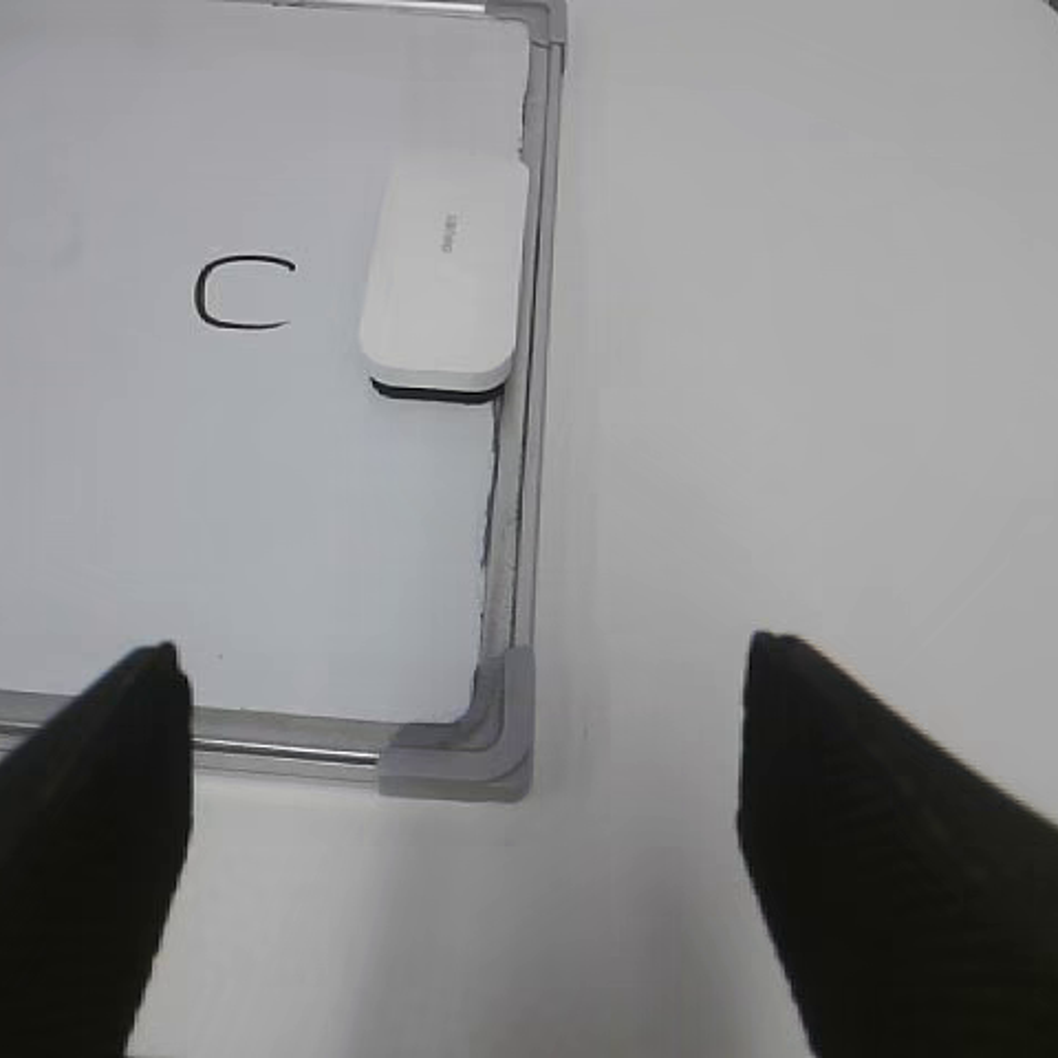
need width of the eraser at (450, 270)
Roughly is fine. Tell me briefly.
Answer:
Somewhere near 6 cm.
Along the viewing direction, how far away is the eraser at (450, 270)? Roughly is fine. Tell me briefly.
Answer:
Estimated at 44 cm.
